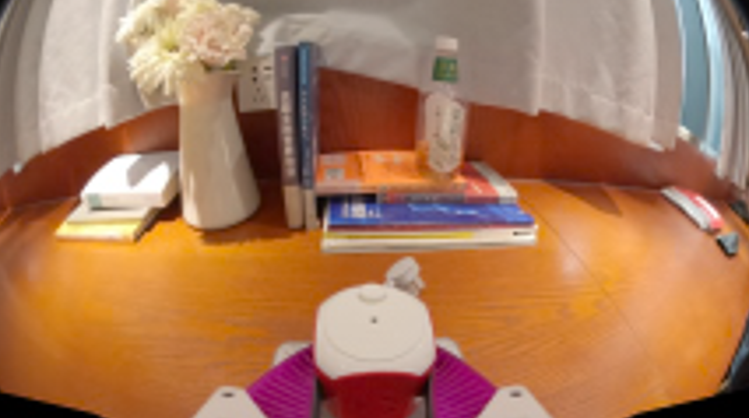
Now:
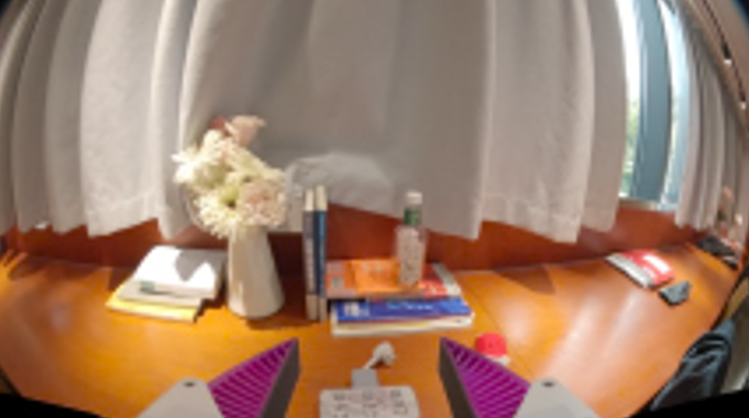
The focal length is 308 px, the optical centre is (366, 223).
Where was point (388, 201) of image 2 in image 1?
[409, 67]
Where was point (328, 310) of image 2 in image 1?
[320, 213]
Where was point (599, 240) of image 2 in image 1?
[652, 171]
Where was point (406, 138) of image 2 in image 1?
out of view
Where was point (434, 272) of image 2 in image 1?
[474, 170]
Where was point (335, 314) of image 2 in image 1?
[329, 217]
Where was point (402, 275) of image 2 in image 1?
[432, 158]
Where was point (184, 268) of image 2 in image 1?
[136, 174]
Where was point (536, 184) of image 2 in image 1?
[598, 68]
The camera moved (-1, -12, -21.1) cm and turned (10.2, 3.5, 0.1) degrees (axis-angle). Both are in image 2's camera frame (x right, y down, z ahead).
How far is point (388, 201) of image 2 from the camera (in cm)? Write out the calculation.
In image 1: (409, 67)
Lens distortion: too large to triangulate
Estimated depth ≈ 70.2 cm
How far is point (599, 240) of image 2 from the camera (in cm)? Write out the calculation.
In image 1: (652, 171)
Lens distortion: too large to triangulate
Estimated depth ≈ 87.1 cm
